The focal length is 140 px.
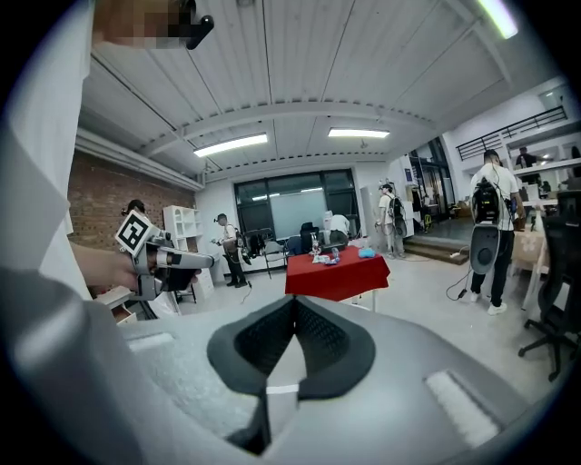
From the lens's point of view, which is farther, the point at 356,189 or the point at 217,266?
the point at 356,189

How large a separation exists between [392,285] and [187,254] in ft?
8.052

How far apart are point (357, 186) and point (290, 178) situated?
1993 millimetres

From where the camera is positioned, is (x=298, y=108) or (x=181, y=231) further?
(x=181, y=231)

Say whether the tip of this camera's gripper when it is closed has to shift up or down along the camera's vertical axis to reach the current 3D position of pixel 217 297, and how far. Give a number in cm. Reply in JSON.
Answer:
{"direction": "down", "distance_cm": 126.6}

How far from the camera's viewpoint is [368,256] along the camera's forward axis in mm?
1057

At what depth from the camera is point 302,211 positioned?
12.882ft

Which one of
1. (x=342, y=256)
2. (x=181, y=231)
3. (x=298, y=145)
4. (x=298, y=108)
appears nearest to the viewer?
(x=342, y=256)

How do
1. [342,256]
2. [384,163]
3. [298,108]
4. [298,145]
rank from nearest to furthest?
[342,256] < [298,108] < [298,145] < [384,163]

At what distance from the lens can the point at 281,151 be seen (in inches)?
118.96

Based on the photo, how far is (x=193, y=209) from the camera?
2911 mm

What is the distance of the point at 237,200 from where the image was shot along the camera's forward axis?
379.3 centimetres

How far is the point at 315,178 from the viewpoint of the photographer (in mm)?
3965

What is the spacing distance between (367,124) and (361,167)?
164.0 centimetres

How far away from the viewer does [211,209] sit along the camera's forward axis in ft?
11.101

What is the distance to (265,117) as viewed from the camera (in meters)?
1.605

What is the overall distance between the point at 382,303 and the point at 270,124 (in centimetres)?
317.7

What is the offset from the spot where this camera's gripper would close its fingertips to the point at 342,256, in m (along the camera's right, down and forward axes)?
(0.479, 0.215, 1.134)

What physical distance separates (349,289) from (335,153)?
11.870 feet

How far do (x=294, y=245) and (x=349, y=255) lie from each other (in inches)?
82.66

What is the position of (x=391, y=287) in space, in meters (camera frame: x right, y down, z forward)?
(1.486, 0.890, 1.705)

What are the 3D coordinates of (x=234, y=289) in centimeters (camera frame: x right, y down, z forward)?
(-121.6, 127.4, 259.7)

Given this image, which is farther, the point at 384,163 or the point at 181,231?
the point at 384,163

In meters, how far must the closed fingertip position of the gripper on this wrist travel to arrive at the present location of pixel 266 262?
3.274

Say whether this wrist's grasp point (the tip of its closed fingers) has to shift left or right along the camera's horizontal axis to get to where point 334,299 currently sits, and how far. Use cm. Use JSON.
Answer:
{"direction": "right", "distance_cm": 33.8}

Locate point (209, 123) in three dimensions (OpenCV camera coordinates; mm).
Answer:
(-1208, -1508, 1510)

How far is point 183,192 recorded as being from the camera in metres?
2.864
